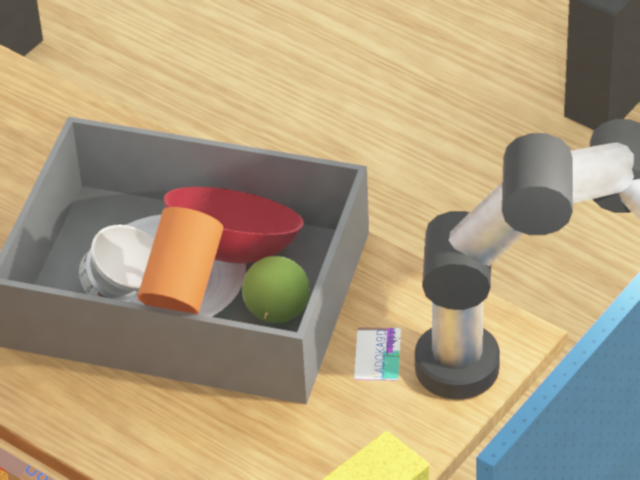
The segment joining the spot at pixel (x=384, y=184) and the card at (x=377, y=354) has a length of 1.23 m.
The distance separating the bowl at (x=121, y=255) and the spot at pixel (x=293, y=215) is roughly 0.23 m.
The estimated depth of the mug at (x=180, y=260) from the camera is 2.96 m.
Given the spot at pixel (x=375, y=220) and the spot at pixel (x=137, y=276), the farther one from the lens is the spot at pixel (x=375, y=220).
